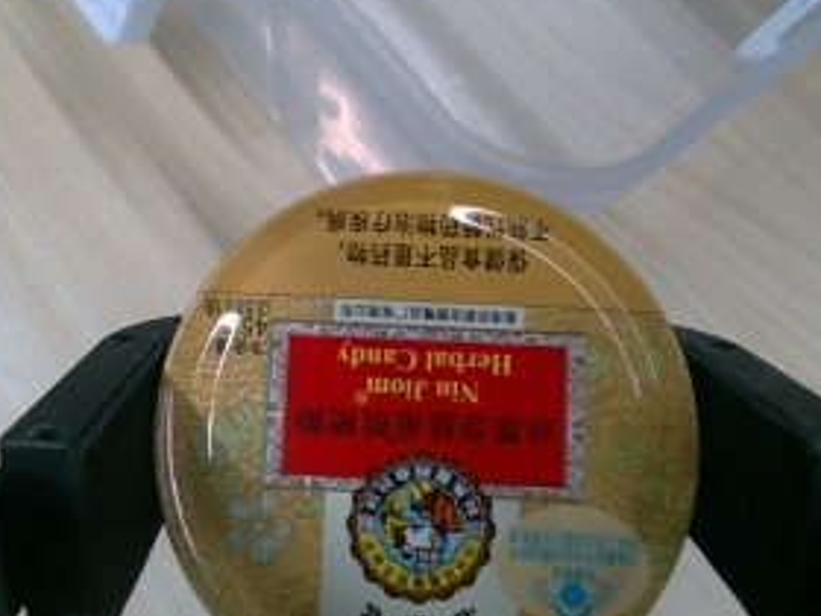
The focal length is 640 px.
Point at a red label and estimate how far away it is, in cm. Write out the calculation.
Location: (388, 397)
Edge pixels: (284, 405), (566, 416)
Span in the image = √((566 − 284)² + (416 − 405)²) = 282 px
True span ≈ 3.1 cm
Depth = focal length × true span / span in the image = 640 × 3.1 / 282 = 7.0 cm
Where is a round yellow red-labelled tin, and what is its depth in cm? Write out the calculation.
Location: (429, 435)
Edge pixels: (159, 416), (693, 416)
Span in the image = 693 − 159 = 534 px
True span ≈ 5.9 cm
Depth = focal length × true span / span in the image = 640 × 5.9 / 534 = 7.1 cm
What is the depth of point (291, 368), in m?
0.071
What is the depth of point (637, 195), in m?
0.245
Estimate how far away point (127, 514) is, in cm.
7.2
